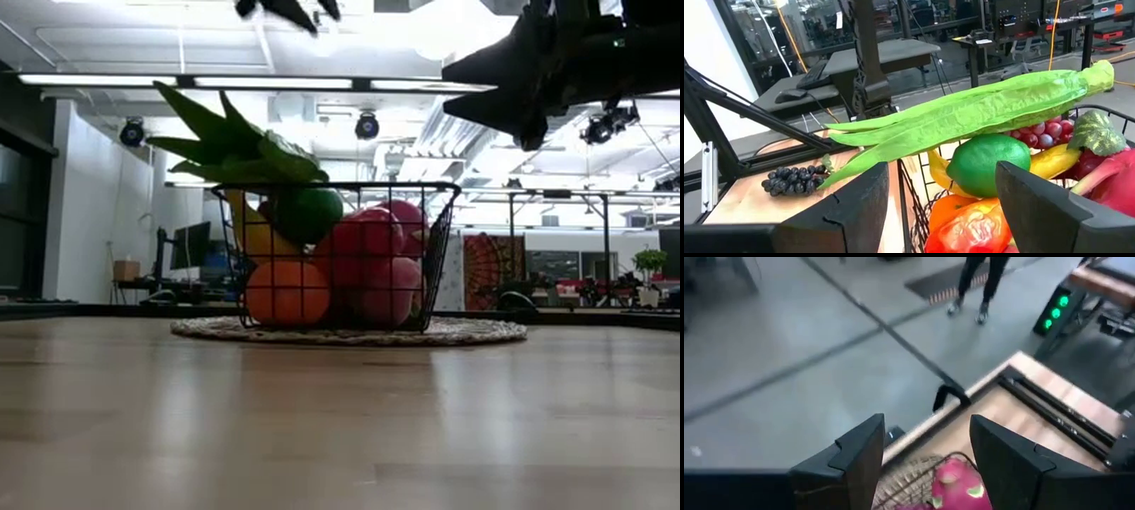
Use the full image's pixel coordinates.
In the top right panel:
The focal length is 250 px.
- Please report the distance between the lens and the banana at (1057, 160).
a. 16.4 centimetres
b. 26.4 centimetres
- b
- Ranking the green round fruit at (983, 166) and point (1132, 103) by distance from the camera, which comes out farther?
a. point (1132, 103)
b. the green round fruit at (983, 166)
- a
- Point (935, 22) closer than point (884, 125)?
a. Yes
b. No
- b
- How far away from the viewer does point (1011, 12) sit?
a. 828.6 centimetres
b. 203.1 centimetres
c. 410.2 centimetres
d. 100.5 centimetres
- b
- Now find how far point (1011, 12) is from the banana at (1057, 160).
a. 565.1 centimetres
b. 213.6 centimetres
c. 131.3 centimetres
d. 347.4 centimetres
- b
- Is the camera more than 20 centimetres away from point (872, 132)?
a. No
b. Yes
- b
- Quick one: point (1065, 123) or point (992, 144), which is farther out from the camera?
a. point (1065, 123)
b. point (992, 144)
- a
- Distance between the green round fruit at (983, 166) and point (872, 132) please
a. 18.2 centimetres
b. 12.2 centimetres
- b
